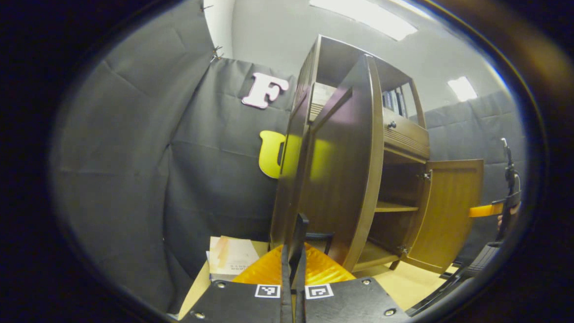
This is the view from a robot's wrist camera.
(1) Range to the point at (333, 154)?
Solution: About 24.5 cm.
(2) Which is nearer in depth, the point at (401, 197) or the point at (190, 157)?
Solution: It looks like the point at (401, 197) is nearer.
(3) Quick one: the point at (182, 137) nearer the lens than the point at (387, 117)? Answer yes or no.
Solution: No.
